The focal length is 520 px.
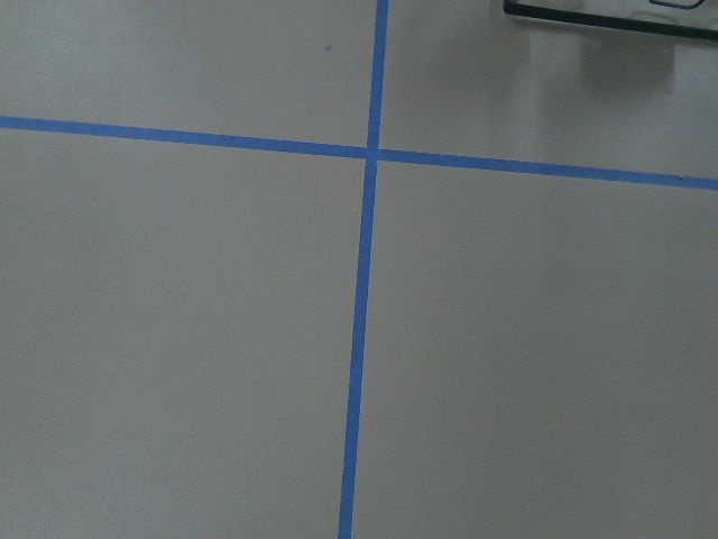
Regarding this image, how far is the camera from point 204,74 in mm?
445

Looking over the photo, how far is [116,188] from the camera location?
429mm

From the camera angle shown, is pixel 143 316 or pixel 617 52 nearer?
pixel 143 316

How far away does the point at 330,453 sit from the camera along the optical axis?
40.9cm

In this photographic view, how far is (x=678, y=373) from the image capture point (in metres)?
0.43

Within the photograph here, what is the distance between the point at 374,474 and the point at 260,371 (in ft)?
0.40

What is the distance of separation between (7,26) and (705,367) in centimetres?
65.7

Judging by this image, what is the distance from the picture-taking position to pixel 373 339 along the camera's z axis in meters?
0.42

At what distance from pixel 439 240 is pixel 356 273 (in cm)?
7.5

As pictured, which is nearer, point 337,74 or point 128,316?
point 128,316

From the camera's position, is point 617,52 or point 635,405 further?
point 617,52

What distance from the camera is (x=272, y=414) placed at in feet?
1.35

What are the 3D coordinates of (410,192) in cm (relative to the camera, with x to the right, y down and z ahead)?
(4.3, -6.7, 43.9)

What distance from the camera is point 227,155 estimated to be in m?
0.44

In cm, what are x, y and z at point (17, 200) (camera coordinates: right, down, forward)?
(-27.9, -5.8, 42.4)

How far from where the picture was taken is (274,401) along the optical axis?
41.2cm

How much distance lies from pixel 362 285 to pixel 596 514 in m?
0.26

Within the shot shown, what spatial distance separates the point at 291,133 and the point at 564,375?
0.994ft

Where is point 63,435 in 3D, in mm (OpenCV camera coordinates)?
(-229, 127, 402)

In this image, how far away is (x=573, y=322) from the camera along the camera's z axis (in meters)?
0.43

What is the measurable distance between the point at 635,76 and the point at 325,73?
27.4cm
